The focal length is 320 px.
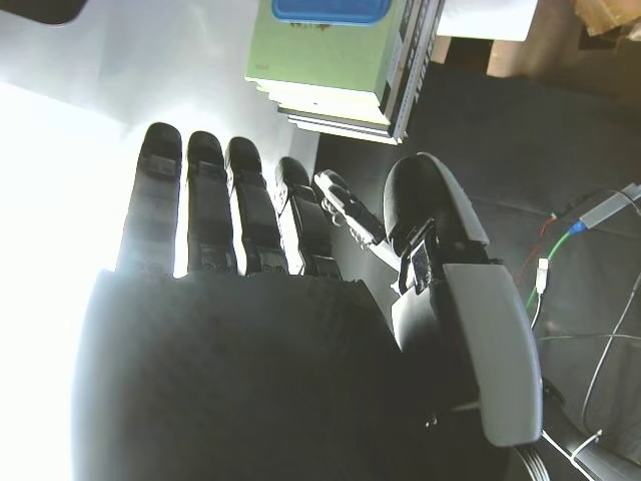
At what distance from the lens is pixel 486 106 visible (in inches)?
28.89

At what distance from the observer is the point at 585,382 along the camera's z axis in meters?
0.711

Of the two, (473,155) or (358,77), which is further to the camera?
(473,155)

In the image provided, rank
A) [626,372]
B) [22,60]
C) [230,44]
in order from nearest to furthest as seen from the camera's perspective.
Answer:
[22,60]
[230,44]
[626,372]

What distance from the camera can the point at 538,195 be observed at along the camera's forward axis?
71.6cm

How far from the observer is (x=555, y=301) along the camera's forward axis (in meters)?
0.725

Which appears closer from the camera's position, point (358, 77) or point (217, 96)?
point (358, 77)

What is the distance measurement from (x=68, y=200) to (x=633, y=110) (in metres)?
1.073

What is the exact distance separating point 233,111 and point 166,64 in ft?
0.470

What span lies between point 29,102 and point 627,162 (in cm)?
104.8

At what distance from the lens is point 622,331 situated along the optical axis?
0.686 m

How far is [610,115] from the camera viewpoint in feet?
2.198

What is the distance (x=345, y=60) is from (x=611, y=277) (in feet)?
2.559

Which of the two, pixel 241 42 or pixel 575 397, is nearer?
pixel 241 42

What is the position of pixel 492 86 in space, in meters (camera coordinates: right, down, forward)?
(0.402, -0.406, 0.728)

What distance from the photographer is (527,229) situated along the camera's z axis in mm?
725

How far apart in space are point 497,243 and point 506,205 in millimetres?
89

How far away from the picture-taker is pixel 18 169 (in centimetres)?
31.2

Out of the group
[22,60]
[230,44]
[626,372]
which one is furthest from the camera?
[626,372]

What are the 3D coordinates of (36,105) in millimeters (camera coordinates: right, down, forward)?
(-297, -159, 310)

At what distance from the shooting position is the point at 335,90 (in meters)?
0.319

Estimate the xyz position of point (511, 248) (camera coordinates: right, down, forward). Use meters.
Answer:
(0.444, -0.025, 0.735)

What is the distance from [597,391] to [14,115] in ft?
3.726
